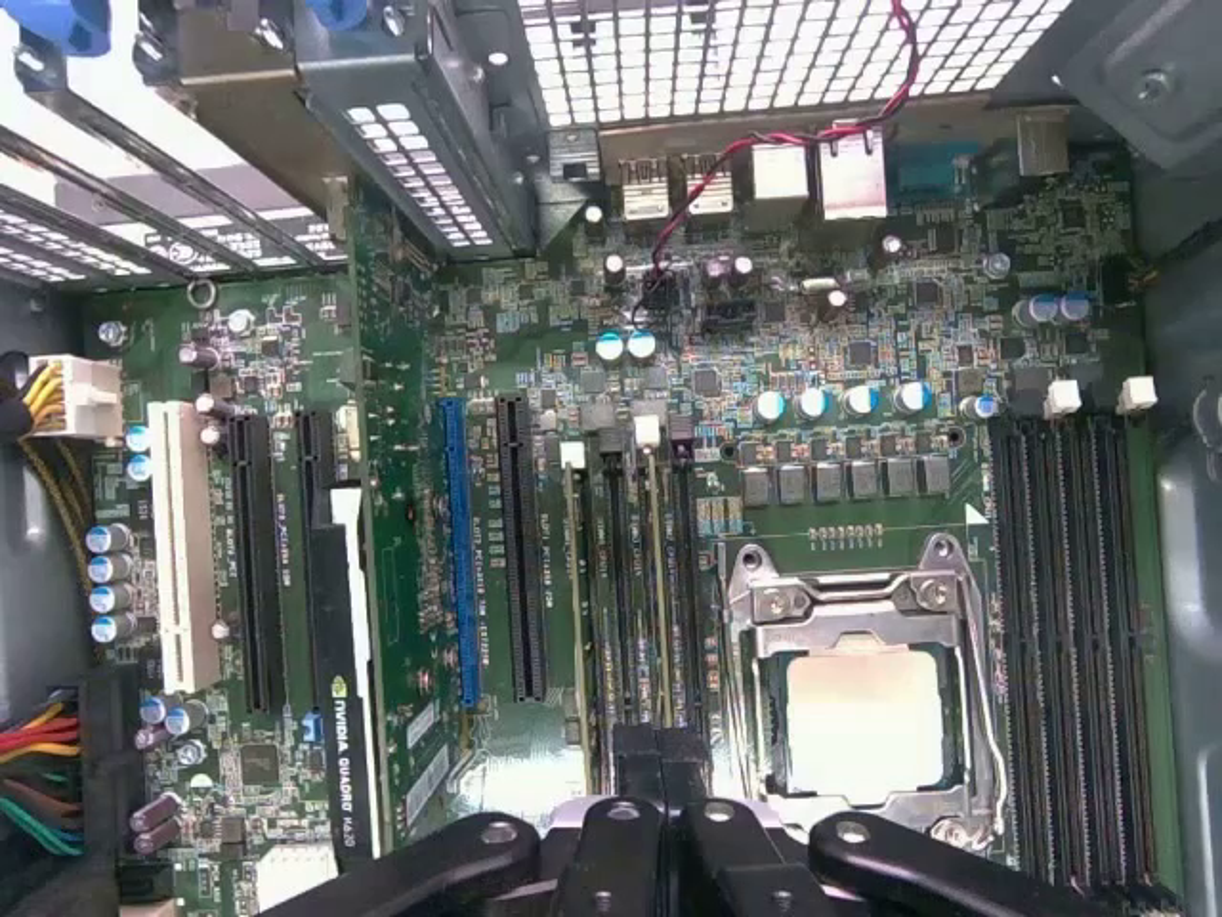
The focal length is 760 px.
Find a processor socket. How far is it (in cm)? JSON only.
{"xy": [862, 707], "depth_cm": 21.6}
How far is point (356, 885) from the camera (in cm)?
9.0
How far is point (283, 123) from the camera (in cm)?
13.7
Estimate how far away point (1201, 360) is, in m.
0.200
